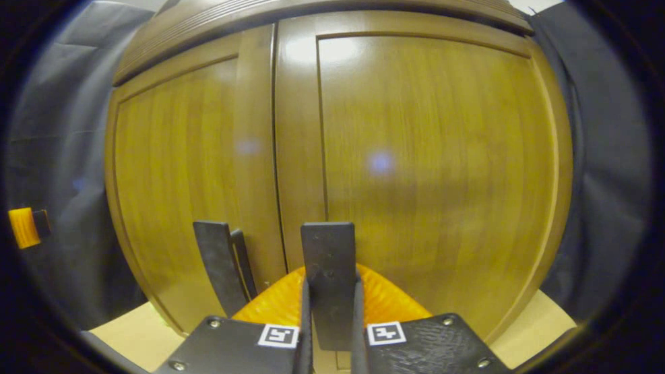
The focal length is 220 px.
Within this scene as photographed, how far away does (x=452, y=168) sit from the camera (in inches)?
6.34

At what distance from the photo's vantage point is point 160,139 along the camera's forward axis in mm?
179

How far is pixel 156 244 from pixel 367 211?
0.265 metres

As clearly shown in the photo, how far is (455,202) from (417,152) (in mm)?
60

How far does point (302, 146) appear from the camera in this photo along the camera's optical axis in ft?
0.534

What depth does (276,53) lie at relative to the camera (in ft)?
0.495

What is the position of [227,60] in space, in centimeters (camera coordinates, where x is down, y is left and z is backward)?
(-14.0, 10.4, -16.0)

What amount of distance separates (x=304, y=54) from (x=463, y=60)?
0.150 metres

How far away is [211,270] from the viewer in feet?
0.461

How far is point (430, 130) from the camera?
0.517 feet

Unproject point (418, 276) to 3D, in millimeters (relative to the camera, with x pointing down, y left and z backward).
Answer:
(97, -82, -178)

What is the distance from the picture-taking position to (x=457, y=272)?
17.5cm

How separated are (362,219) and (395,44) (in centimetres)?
17.7

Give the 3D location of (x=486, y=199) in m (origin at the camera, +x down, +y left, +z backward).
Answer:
(0.015, -0.143, -0.163)

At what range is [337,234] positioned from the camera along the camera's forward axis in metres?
0.111

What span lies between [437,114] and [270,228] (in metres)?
0.176

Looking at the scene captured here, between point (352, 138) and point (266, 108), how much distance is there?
0.246ft

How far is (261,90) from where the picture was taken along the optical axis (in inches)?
6.18
